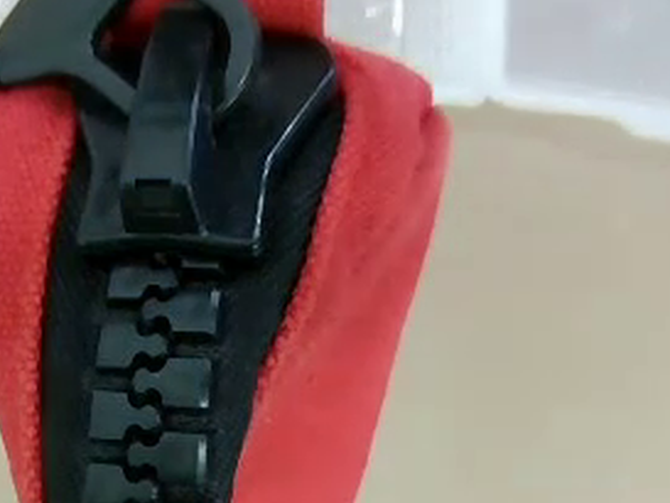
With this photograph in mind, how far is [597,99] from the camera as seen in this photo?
0.368m

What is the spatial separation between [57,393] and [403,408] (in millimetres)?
363

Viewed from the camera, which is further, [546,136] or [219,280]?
[546,136]

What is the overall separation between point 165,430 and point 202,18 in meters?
0.048

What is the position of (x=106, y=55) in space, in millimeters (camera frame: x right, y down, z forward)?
(-26, -23, 101)

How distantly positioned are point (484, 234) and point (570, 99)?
0.097 meters

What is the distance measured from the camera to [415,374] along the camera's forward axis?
0.441 meters

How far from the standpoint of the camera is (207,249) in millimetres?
90

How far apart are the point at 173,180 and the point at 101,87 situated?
1.9cm

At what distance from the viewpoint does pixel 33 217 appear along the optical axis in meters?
0.094

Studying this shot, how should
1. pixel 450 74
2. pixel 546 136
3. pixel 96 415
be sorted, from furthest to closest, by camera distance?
pixel 546 136 > pixel 450 74 > pixel 96 415

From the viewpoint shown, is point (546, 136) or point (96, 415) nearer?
point (96, 415)

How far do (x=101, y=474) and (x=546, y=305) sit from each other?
0.393 metres

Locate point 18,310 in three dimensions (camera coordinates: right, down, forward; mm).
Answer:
(-34, 6, 93)

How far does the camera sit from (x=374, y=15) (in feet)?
1.343

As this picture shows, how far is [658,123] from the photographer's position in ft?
1.231

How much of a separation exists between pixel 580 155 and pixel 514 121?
0.041 metres

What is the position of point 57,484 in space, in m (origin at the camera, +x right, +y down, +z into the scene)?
(-0.028, 0.024, 0.087)

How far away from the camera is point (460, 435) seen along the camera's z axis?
0.453 m

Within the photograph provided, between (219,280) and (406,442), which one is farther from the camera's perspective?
(406,442)

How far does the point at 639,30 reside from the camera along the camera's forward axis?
0.445 m

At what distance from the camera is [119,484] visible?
85 mm

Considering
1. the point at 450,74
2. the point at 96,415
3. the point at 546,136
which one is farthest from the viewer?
the point at 546,136
